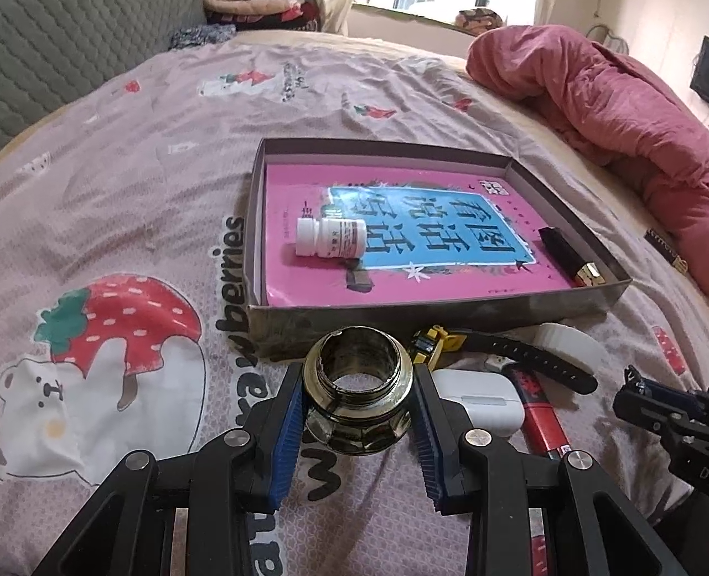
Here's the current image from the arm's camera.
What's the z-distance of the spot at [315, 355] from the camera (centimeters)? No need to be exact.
11 centimeters.
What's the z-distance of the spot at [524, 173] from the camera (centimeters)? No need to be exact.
36 centimeters.
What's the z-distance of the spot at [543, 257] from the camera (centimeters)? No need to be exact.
28 centimeters.
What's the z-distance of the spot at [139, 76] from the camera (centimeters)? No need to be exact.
52 centimeters.
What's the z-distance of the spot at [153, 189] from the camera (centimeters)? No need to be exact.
27 centimeters.
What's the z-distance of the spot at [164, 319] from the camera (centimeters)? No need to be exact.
18 centimeters.
